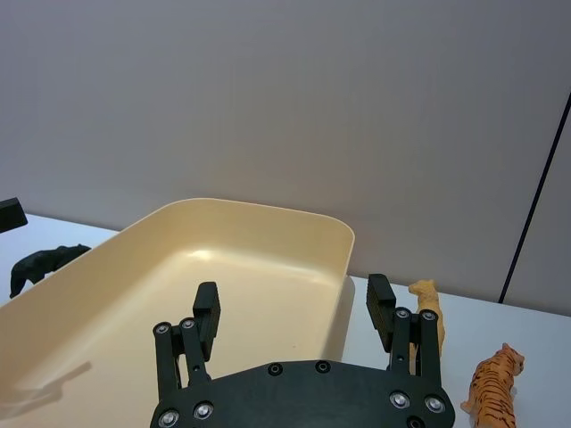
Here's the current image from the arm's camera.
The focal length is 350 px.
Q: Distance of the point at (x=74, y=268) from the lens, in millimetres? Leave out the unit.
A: 339
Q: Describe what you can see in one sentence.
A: My black gripper is open in front of a cream-coloured plastic bin on a white surface, with a dark animal figure to the left of the bin and a tan animal figure and a toy tiger to the right.
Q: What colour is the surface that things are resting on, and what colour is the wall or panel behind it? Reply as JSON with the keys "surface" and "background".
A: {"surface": "white", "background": "grey"}
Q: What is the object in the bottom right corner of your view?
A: An orange toy tiger
